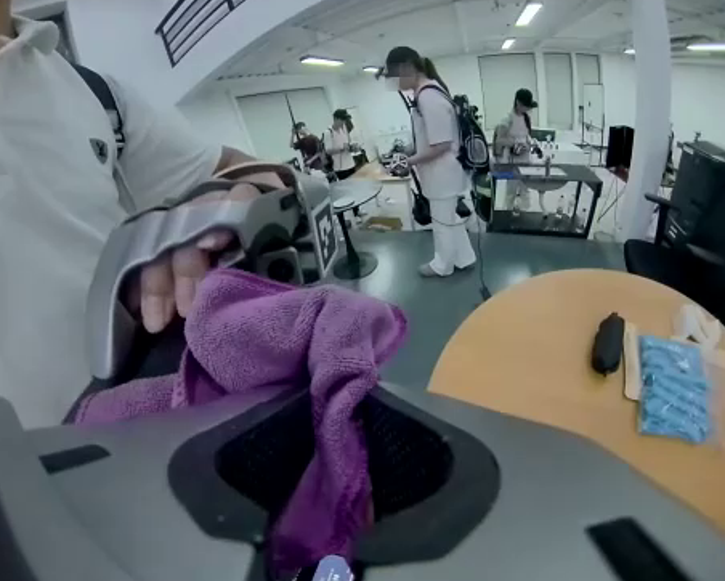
What is the distance between the camera and the purple cloth at (299,345) (m)? Digits only.
0.100
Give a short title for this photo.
Busy Workspace Seen Past a Gripper
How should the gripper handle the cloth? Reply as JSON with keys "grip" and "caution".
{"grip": "pinch a fold of the fabric firmly", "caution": "keep loose ends from snagging"}
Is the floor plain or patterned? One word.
Plain
